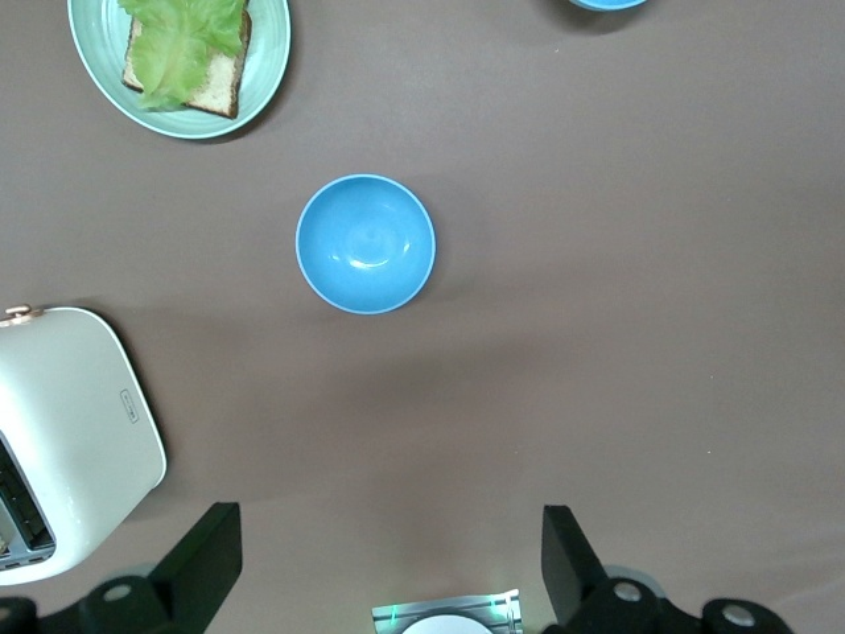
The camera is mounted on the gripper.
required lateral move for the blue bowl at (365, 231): left
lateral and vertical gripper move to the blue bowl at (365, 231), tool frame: 5 cm left / 12 cm up
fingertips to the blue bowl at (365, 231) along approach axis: 37 cm
